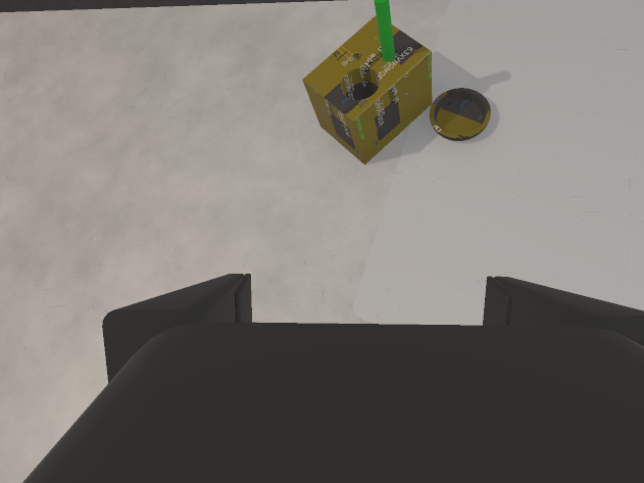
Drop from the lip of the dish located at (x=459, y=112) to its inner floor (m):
0.009 meters
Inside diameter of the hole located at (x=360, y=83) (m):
0.033 meters
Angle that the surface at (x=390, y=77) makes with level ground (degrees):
0 degrees
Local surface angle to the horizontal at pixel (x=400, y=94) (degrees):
90 degrees
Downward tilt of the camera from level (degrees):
66 degrees
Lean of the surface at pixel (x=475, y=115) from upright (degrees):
90 degrees
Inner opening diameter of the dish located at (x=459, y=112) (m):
0.047 meters
